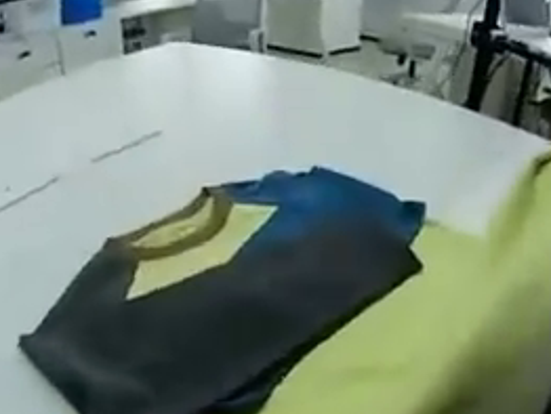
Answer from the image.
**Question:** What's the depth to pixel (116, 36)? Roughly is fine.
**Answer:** 2.39 meters

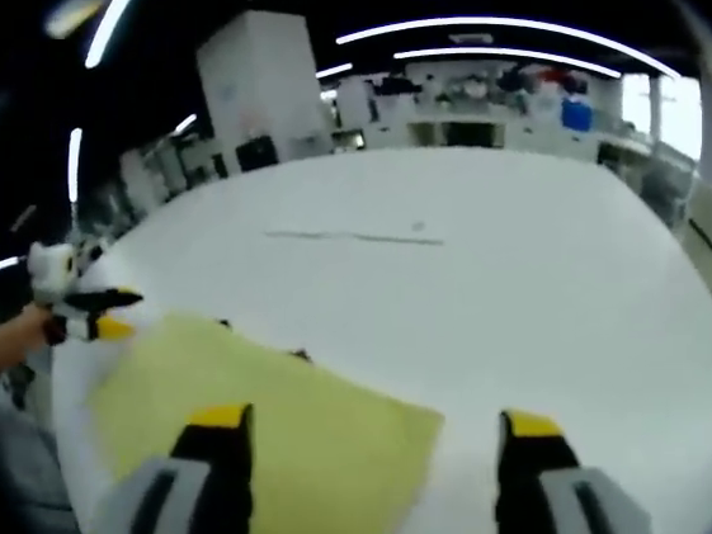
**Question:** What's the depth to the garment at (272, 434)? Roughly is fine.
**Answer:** 0.15 meters

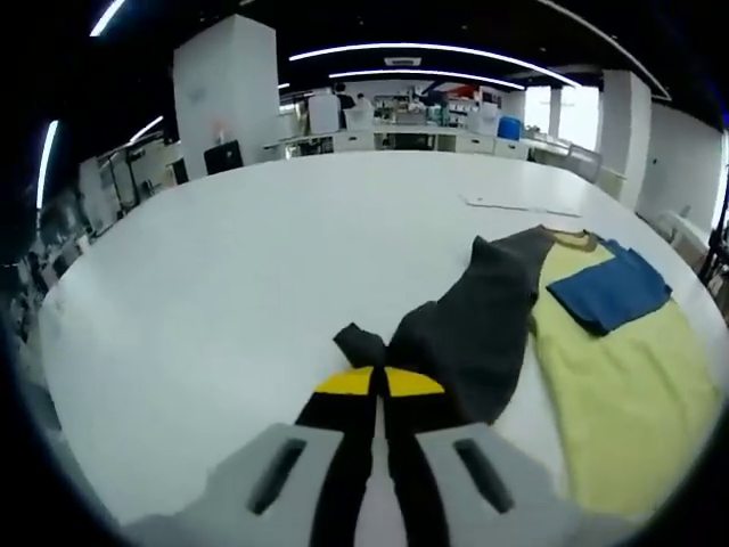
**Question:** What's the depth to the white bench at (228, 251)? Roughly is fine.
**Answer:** 0.33 meters

